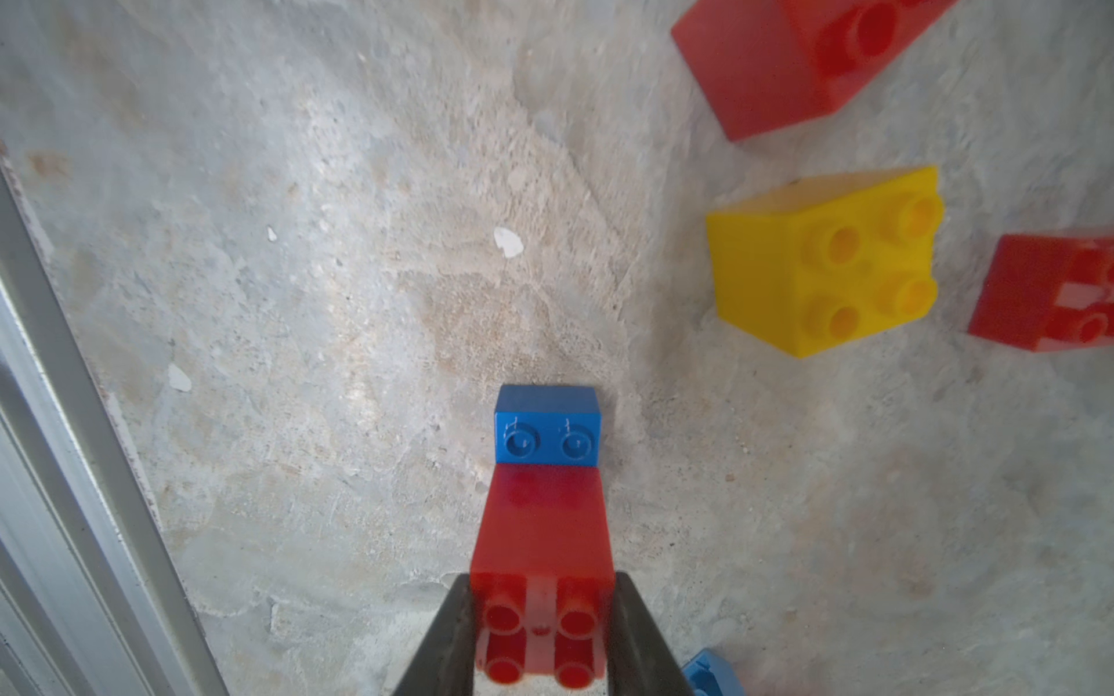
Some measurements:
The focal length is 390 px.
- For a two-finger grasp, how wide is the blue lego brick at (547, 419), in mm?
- Somewhere near 31 mm.
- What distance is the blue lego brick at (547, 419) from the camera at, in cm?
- I'd estimate 11.5 cm.
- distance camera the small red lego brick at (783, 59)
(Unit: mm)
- Depth: 79 mm.
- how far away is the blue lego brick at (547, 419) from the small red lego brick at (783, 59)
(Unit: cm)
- Straight line: 9.4 cm.
